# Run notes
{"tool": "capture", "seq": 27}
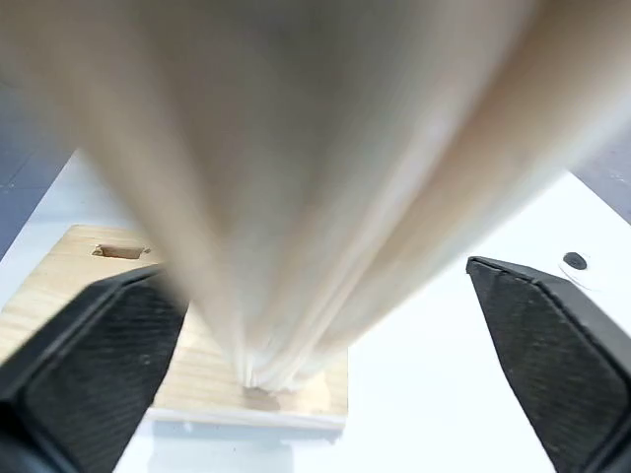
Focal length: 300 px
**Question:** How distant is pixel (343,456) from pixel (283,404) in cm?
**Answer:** 5.7 cm.

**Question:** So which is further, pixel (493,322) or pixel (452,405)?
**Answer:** Pixel (452,405).

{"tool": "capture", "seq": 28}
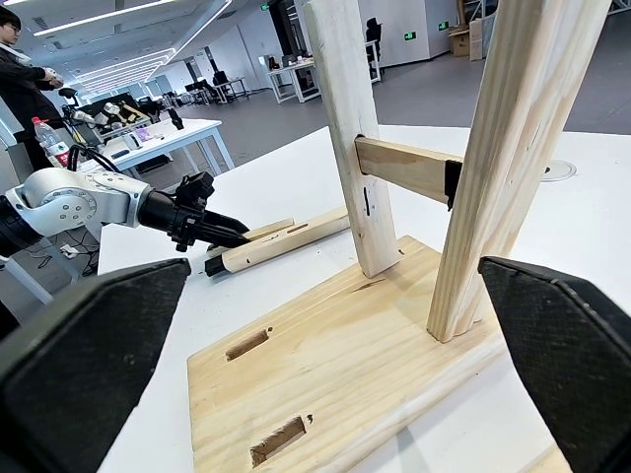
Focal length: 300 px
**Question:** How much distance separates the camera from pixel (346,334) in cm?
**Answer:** 23.8 cm.

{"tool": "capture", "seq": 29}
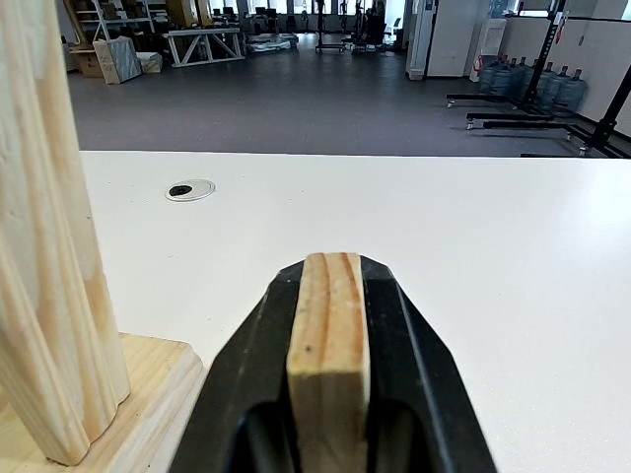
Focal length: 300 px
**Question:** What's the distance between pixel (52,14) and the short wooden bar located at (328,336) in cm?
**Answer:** 11.6 cm.

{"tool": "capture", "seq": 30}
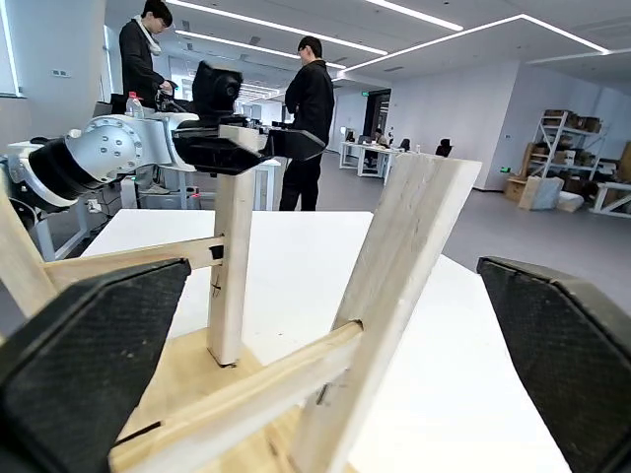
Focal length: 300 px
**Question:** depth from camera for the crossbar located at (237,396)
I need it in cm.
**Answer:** 12.5 cm.

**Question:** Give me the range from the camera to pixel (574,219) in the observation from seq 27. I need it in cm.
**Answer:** 39.3 cm.

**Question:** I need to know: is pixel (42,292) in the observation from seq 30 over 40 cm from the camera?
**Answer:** Nope.

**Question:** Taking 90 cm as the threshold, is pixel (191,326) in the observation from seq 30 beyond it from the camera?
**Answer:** Nope.

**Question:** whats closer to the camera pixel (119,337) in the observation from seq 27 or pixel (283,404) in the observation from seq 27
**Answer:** Pixel (119,337) in the observation from seq 27.

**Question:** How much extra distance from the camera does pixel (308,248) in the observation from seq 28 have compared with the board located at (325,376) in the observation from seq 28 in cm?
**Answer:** 18.6 cm.

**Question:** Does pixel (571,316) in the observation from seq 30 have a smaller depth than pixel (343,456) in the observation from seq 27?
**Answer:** Yep.

